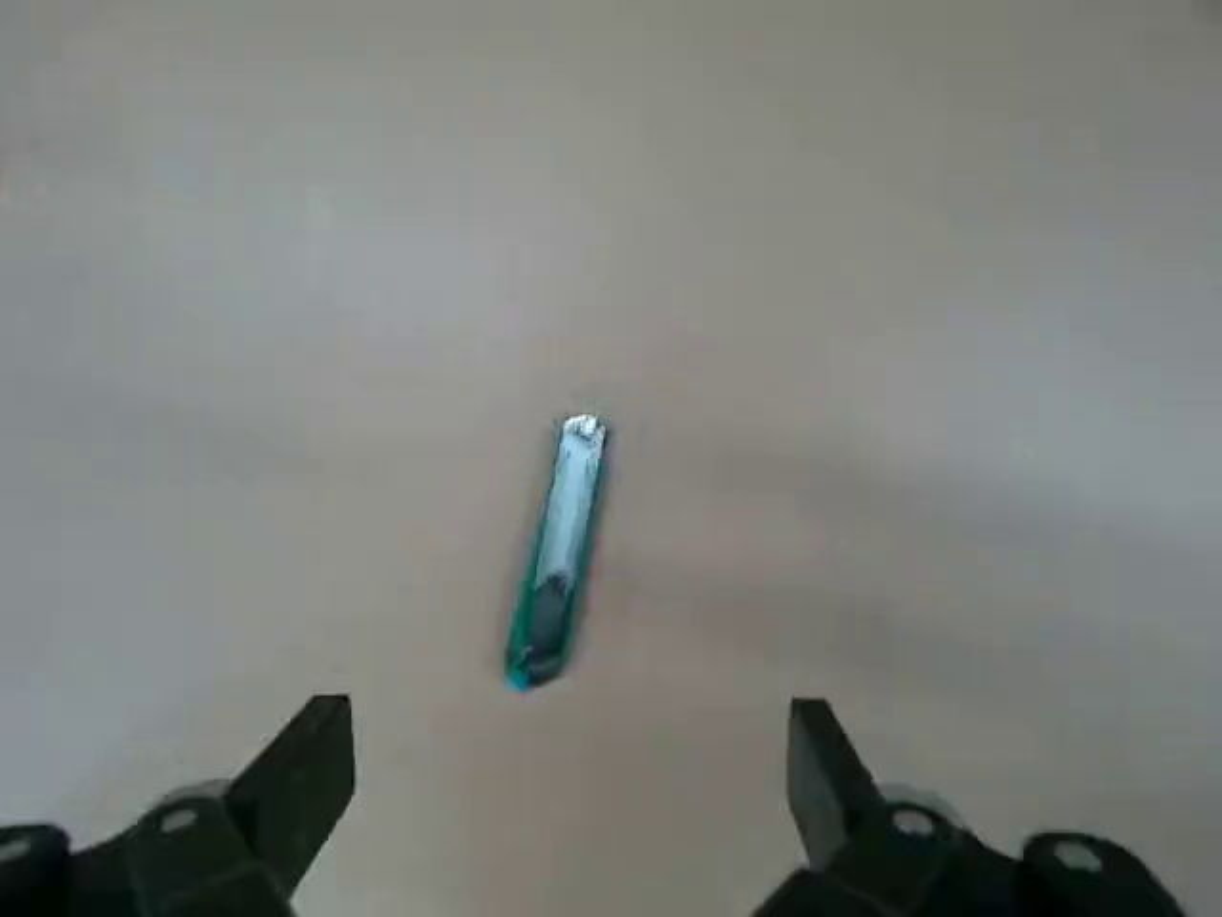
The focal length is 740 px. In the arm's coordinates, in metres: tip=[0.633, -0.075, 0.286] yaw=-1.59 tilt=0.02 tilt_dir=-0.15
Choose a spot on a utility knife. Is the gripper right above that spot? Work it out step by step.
Utility knife: at (554, 554)
Spot straight below the gripper: (607, 503)
Gap right in the image ≈ -0.031 m
Gap up in the image ≈ -0.031 m
Image right, in the arm's axes = (cos(yaw), sin(yaw)) = (cos(-1.59), sin(-1.59)) = (-0.019, -1.000)
Image up, in the arm's axes = (-sin(yaw), cos(yaw)) = (1.000, -0.019)
Move = gap right × image right + gap up × image up = -0.031 × (-0.019, -1.000) + (-0.031) × (1.000, -0.019) = (-0.030, 0.032) m
Target = tip + move = (0.633, -0.075) + (-0.030, 0.032) = (0.603, -0.043) m
Distance to move = √((-0.030)² + 0.032²) = 0.044 m
Lined up (within 0.02 m)? 0.044 ≥ 0.02, so no
